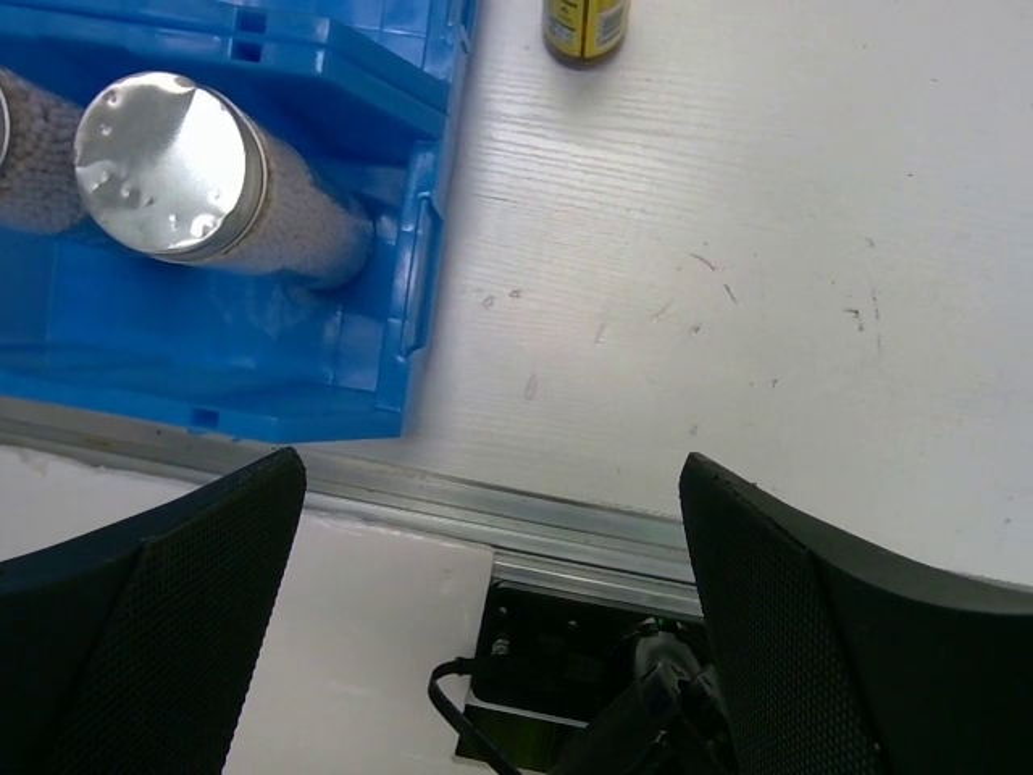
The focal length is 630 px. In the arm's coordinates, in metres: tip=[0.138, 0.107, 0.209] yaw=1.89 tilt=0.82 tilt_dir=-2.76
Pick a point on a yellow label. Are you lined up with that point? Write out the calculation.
Yellow label: at (583, 28)
Where the gripper would land if lowered vertically: (529, 400)
Offset right in the image ≈ 0.024 m
Offset up in the image ≈ 0.178 m
Image right, in the arm's axes = (cos(yaw), sin(yaw)) = (cos(1.89), sin(1.89)) = (-0.314, 0.949)
Image up, in the arm's axes = (-sin(yaw), cos(yaw)) = (-0.949, -0.314)
Move = offset right × image right + offset up × image up = 0.024 × (-0.314, 0.949) + 0.178 × (-0.949, -0.314) = (-0.176, -0.033) m
Goal = tip + move = (0.138, 0.107) + (-0.176, -0.033) = (-0.038, 0.074) m
Distance to move = √((-0.176)² + (-0.033)²) = 0.179 m
Lined up (within 0.02 m)? 0.179 ≥ 0.02, so no
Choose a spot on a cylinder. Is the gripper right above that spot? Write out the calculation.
Cylinder: at (181, 176)
Where the gripper would land if lowered vertically: (529, 400)
Offset right in the image ≈ -0.104 m
Offset up in the image ≈ 0.081 m
Image right, in the arm's axes = (cos(yaw), sin(yaw)) = (cos(1.89), sin(1.89)) = (-0.314, 0.949)
Image up, in the arm's axes = (-sin(yaw), cos(yaw)) = (-0.949, -0.314)
Move = offset right × image right + offset up × image up = -0.104 × (-0.314, 0.949) + 0.081 × (-0.949, -0.314) = (-0.044, -0.124) m
Goal = tip + move = (0.138, 0.107) + (-0.044, -0.124) = (0.094, -0.017) m
Distance to move = √((-0.044)² + (-0.124)²) = 0.132 m
Lined up (within 0.02 m)? 0.132 ≥ 0.02, so no
